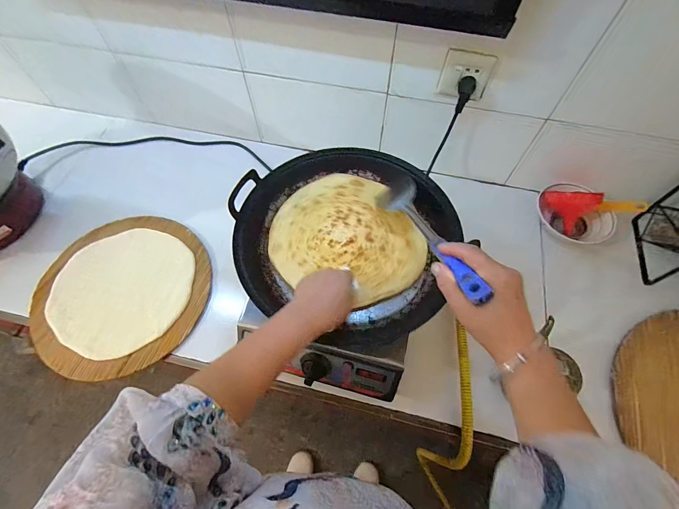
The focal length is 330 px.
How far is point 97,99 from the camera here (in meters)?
0.96

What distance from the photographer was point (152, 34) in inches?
31.29

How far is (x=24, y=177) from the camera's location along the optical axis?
0.86 meters

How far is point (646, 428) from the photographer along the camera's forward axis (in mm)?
572

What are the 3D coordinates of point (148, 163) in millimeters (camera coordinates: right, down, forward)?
(-637, -303, 1094)

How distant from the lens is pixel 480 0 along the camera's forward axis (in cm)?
48.8

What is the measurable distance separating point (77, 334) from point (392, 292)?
2.062 feet

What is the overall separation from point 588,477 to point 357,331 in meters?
0.32

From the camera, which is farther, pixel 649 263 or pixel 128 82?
pixel 128 82

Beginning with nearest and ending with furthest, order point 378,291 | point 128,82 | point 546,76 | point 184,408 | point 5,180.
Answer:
point 184,408 → point 378,291 → point 546,76 → point 5,180 → point 128,82

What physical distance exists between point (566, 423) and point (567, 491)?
5.2 centimetres

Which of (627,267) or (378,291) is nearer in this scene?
(378,291)

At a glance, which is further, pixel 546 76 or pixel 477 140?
pixel 477 140

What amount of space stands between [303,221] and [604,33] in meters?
0.58

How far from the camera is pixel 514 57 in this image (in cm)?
60.5

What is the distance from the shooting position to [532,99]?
0.65 metres

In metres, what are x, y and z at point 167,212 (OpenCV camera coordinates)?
(-0.638, -0.156, 1.216)

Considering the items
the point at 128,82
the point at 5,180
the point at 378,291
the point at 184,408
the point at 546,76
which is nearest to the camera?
the point at 184,408

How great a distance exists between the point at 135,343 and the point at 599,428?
2.836 feet

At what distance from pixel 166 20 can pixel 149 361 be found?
2.499 ft

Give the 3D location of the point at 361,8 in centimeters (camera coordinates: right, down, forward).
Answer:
(3.7, -42.1, 56.2)

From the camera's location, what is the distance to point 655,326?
0.67 metres

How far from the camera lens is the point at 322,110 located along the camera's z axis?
85.9cm
